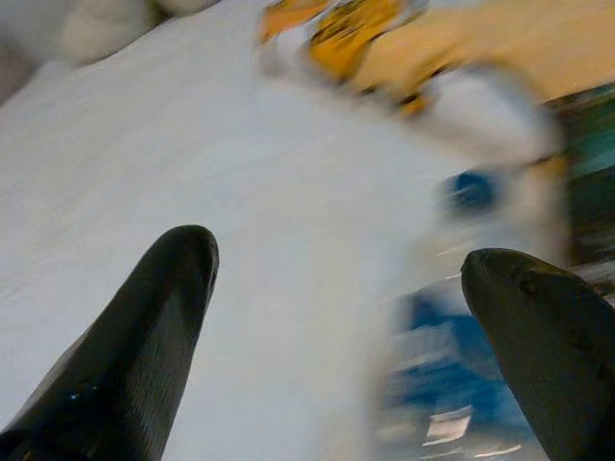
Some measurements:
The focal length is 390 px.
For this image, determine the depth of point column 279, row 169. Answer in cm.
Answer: Roughly 33 cm.
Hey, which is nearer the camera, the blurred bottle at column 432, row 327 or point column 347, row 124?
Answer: The closer one is the blurred bottle at column 432, row 327.
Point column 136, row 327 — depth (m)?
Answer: I'd estimate 0.06 m.
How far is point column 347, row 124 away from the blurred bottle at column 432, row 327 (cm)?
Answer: Approximately 20 cm.
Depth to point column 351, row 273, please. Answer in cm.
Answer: About 23 cm from the camera.
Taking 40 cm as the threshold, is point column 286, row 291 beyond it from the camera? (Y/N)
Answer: N
